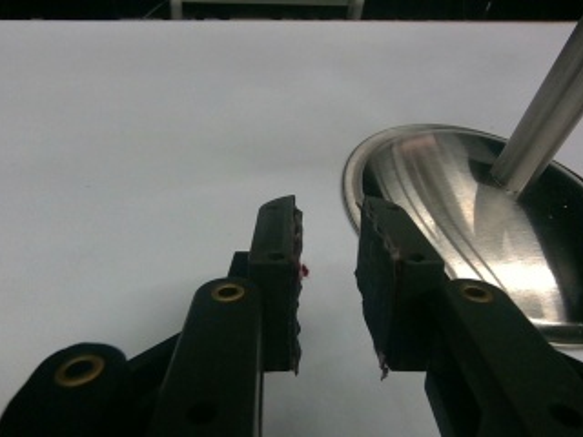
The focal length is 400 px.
The camera sees point x=235, y=40 at a depth of 30.5 cm.
In this image, the depth of point x=505, y=150 is roughly 17.7 cm.
Seen from the camera, point x=531, y=317 lies at a depth of 14.7 cm.
Subtracting the depth of point x=578, y=339 from that of point x=430, y=28 gives 24.4 cm.
Point x=121, y=290 appears at a camera distance of 13.7 cm.
Point x=81, y=117 sits 20.7 cm from the camera.
